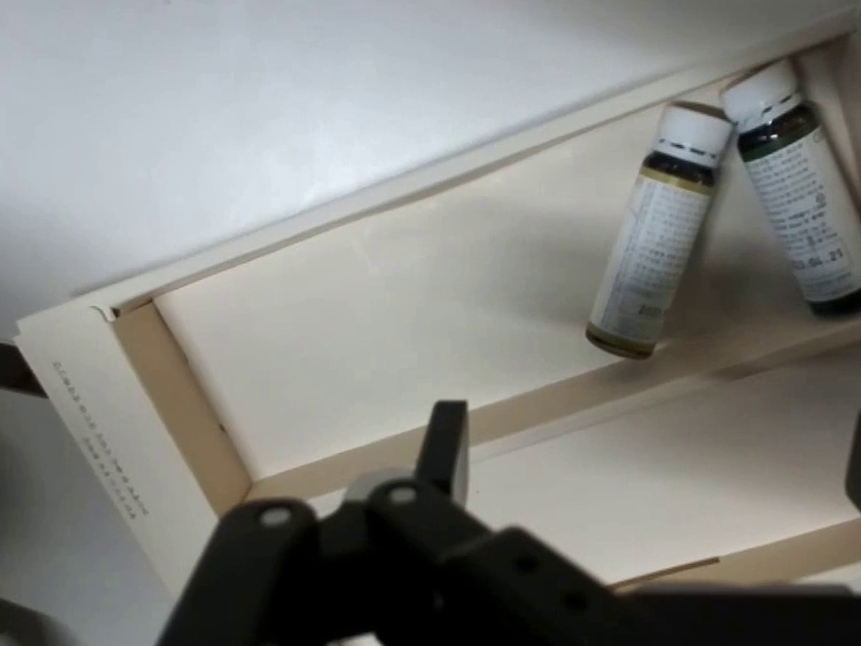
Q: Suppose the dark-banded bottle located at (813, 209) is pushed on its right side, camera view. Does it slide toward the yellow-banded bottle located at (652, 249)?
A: yes
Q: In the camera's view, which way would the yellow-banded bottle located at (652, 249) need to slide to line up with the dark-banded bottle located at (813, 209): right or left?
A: right
